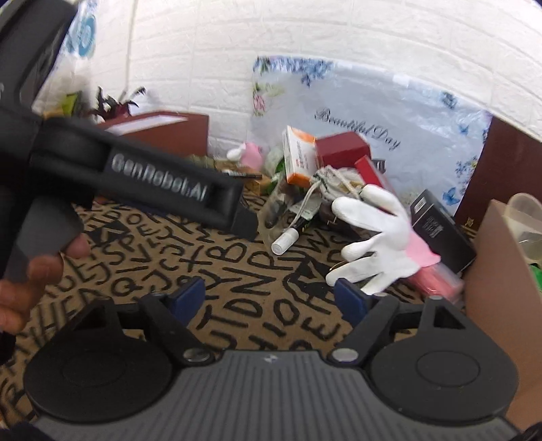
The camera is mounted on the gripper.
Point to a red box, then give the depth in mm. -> x=340, y=147, 336 mm
